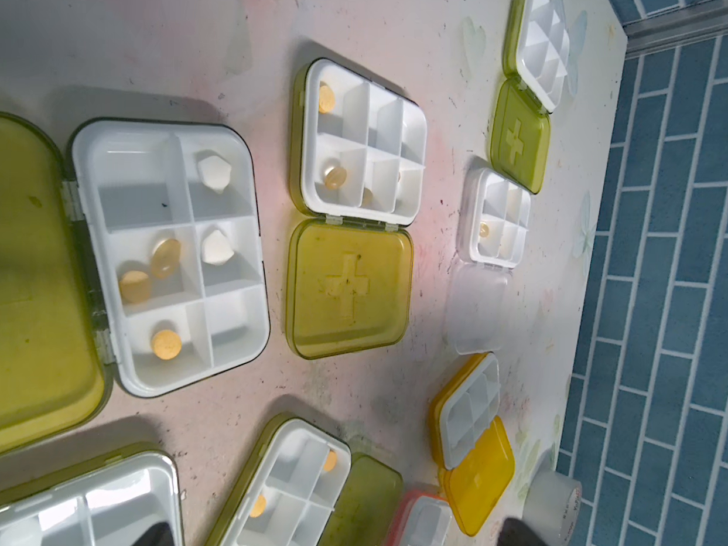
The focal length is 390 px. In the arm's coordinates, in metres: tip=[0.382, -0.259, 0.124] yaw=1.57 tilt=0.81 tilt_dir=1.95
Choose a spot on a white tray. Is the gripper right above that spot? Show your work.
White tray: at (147, 200)
Spot straight below the gripper: (162, 390)
Error right in the image ≈ -0.005 m
Error up in the image ≈ 0.074 m
Image right, in the arm's axes = (cos(yaw), sin(yaw)) = (cos(1.57), sin(1.57)) = (0.001, 1.000)
Image up, in the arm's axes = (-sin(yaw), cos(yaw)) = (-1.000, 0.001)
Move = error right * image right + error up * image up = -0.005 * (0.001, 1.000) + 0.074 * (-1.000, 0.001) = (-0.074, -0.005) m
Goal = tip + move = (0.382, -0.259) + (-0.074, -0.005) = (0.308, -0.264) m
Distance to move = sqrt((-0.074)^2 + (-0.005)^2) = 0.074 m
Lined up (within 0.02 m)? 0.074 >= 0.02, so no
